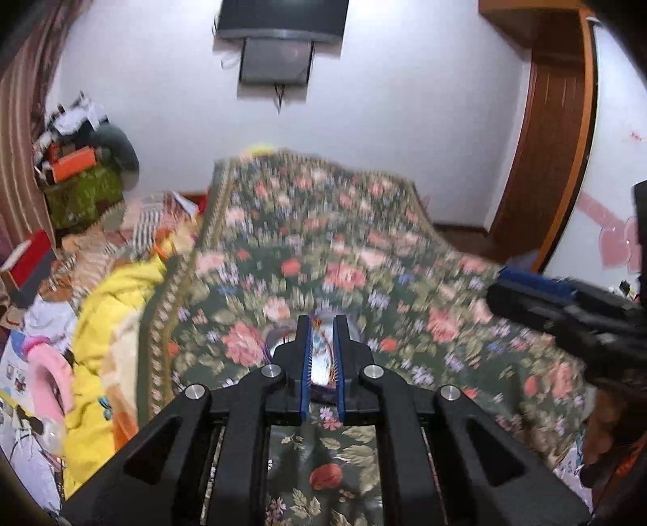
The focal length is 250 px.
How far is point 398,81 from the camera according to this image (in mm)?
1270

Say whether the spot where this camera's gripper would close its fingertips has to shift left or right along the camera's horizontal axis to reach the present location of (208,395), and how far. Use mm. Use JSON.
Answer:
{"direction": "left", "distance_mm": 36}

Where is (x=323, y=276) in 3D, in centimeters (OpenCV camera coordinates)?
(-0.1, 2.2, 34.5)

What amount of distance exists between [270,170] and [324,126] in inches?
34.88

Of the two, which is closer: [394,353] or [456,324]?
[394,353]

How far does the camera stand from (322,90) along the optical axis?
1.25 m

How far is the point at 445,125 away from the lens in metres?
1.50

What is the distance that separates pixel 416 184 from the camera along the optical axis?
1.77m

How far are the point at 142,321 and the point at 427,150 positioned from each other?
6.275ft

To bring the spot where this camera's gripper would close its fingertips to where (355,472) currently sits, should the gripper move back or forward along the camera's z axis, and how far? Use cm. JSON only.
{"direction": "forward", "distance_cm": 2.2}

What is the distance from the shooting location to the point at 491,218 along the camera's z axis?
203.7cm

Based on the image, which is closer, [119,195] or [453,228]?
[119,195]

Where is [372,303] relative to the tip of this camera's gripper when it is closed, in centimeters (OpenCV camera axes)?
(6.3, 2.1, 18.9)

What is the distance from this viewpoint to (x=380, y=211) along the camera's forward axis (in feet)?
2.61

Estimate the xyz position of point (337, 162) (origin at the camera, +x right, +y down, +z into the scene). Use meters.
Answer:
(0.083, -0.655, 1.566)

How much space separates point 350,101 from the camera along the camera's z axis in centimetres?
132.8

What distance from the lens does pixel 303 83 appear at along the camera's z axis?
116.2cm

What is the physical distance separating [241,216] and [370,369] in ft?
1.85

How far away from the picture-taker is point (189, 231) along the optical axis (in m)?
0.57

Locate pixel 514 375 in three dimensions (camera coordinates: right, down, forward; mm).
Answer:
(229, 138, 211)

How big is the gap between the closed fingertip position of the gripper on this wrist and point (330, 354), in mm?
129

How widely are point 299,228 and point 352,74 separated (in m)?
1.26

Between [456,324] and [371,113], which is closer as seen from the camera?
[456,324]

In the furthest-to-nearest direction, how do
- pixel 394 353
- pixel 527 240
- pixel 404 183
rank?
pixel 527 240
pixel 404 183
pixel 394 353

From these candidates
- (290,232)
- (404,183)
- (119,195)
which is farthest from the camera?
(119,195)

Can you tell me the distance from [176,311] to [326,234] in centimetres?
32.5

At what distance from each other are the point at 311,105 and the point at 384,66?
55.6cm
